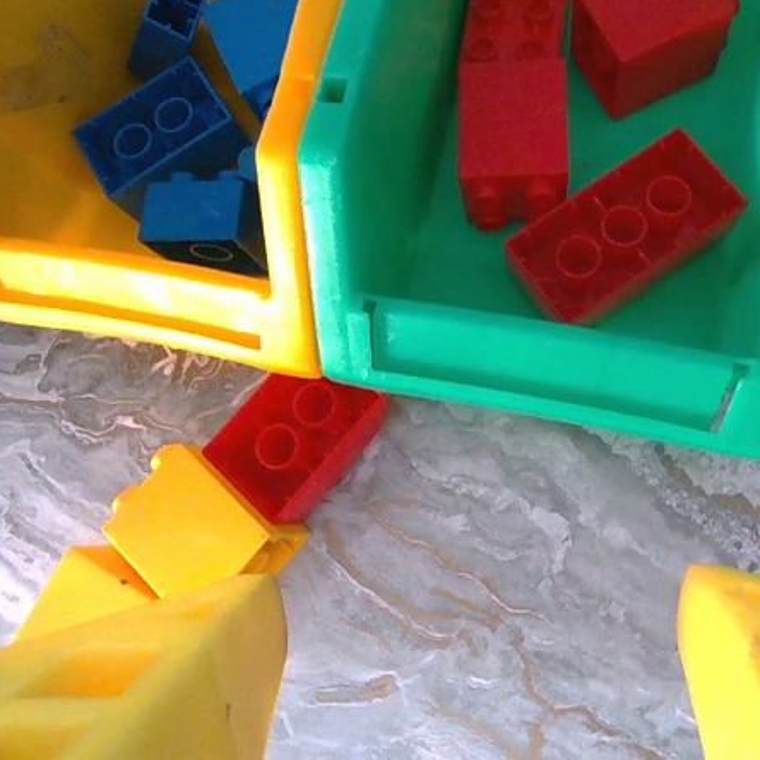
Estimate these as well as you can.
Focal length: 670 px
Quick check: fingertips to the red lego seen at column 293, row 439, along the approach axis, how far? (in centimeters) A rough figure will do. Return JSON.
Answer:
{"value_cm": 10}
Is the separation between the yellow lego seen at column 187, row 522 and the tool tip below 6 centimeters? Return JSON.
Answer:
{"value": false}
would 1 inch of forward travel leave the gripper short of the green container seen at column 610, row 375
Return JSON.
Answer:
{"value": true}
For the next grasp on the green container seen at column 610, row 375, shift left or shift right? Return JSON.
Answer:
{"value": "right"}
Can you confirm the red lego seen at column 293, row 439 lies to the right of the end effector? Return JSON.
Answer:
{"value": false}
